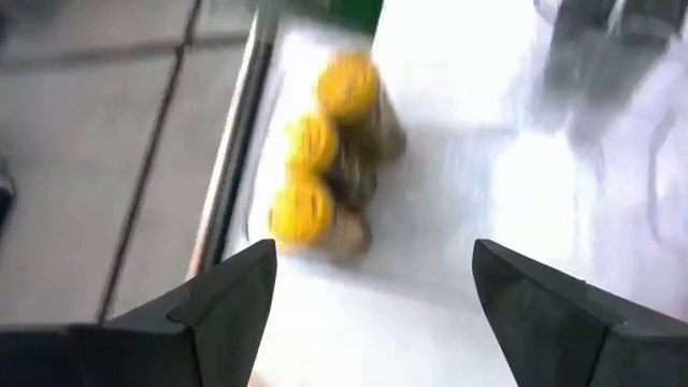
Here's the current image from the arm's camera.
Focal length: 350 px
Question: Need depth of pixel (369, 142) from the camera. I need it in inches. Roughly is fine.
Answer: 11 in

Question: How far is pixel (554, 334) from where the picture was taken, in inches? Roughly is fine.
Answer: 3 in

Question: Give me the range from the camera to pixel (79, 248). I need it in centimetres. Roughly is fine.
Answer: 176 cm

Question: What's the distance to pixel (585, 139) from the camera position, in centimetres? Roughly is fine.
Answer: 28 cm

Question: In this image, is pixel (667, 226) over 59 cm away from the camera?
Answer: No

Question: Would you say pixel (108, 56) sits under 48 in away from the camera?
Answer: No

